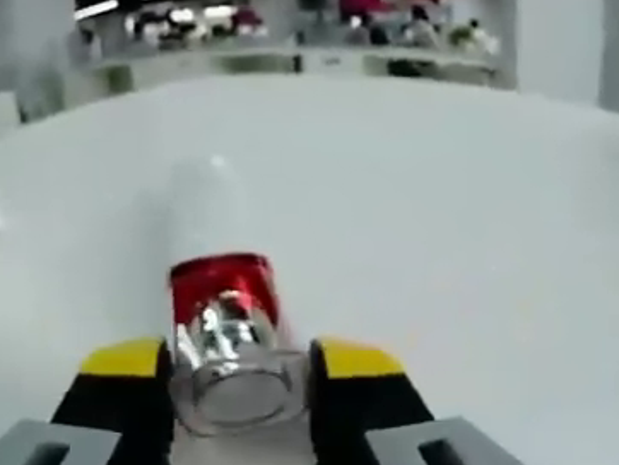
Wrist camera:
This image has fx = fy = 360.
Q: From the camera, how far is the white bottle at [212, 272]? Reply in plain English.
A: The camera is 11.2 cm from the white bottle at [212, 272].
Q: From the camera, how far is the point at [23, 313]? Reply in plain English.
A: The camera is 13.1 cm from the point at [23, 313].
Q: From the camera, how far is the point at [510, 4]? Reply in plain English.
A: The camera is 197.1 cm from the point at [510, 4].
